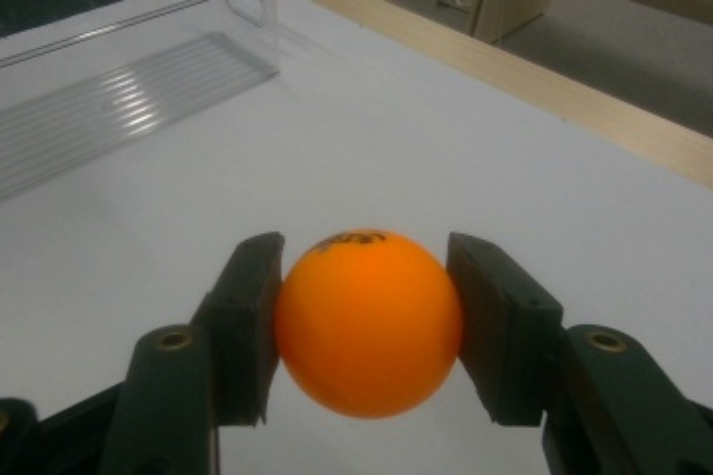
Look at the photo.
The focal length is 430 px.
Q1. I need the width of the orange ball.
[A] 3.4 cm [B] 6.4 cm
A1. [A]

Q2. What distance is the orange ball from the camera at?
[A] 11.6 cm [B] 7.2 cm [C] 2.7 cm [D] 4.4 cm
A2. [B]

